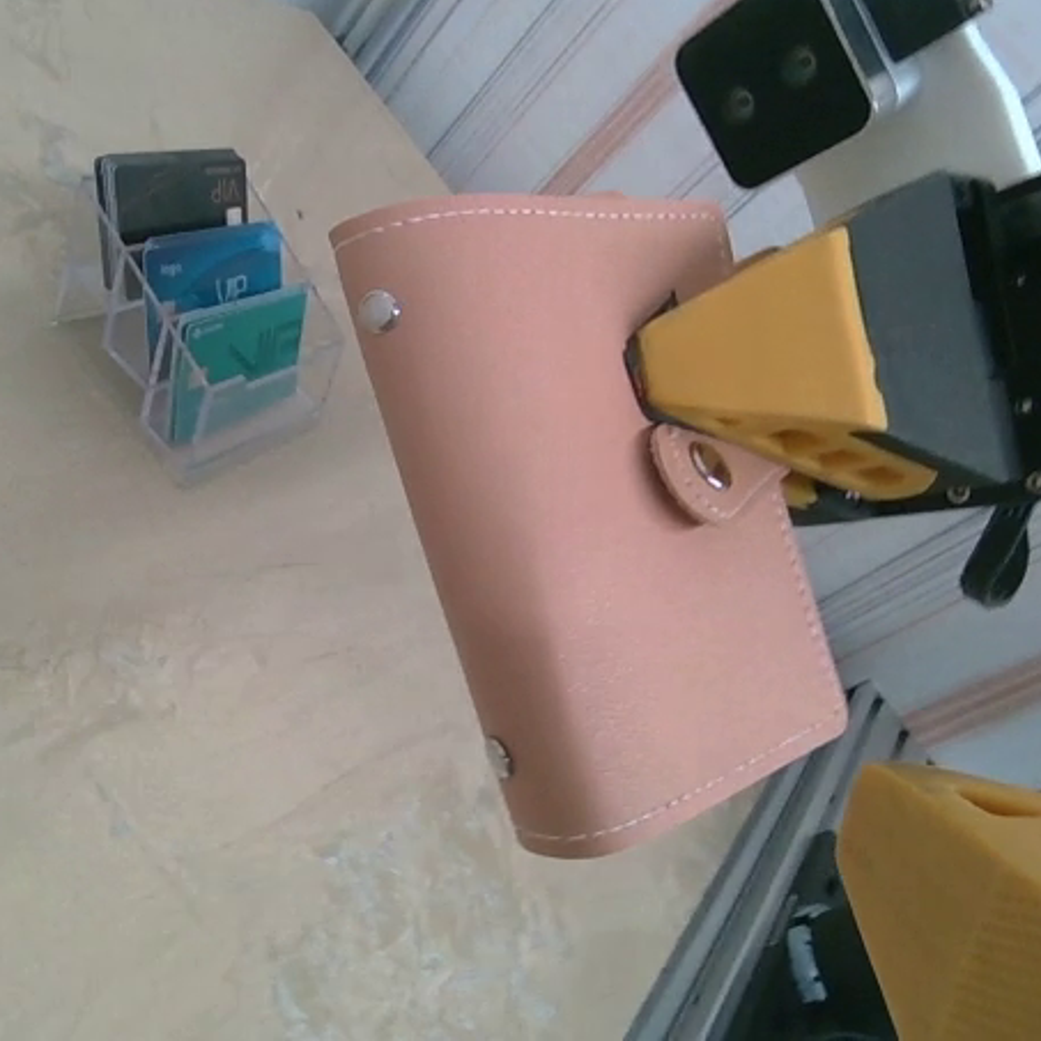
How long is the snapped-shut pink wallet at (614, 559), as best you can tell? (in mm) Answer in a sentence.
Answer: The longest side of the snapped-shut pink wallet at (614, 559) is approximately 104 mm.
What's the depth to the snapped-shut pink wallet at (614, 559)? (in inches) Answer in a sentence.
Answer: The camera sees the snapped-shut pink wallet at (614, 559) at a depth of 5.8 in.
